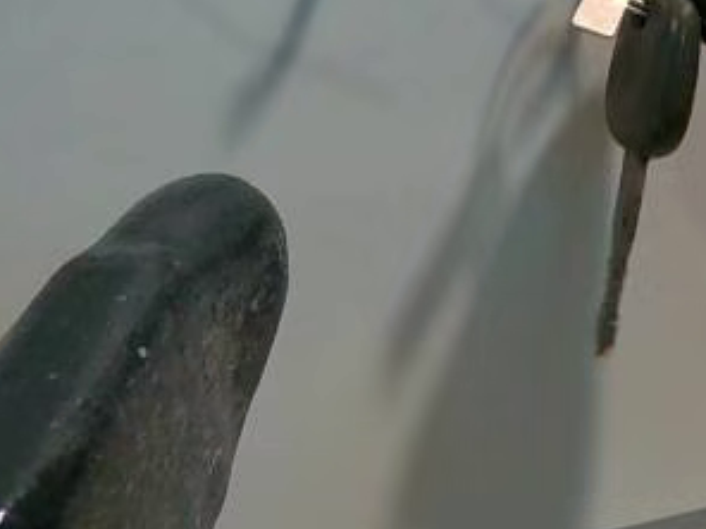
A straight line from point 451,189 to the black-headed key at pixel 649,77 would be five centimetres long.
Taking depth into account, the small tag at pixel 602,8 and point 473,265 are seven centimetres apart.
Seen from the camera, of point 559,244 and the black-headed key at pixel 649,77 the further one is point 559,244.
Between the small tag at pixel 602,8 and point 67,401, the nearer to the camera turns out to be point 67,401.
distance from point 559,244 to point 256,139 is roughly eight centimetres
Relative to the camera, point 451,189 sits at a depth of twenty-one centimetres.
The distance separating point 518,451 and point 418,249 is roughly six centimetres.
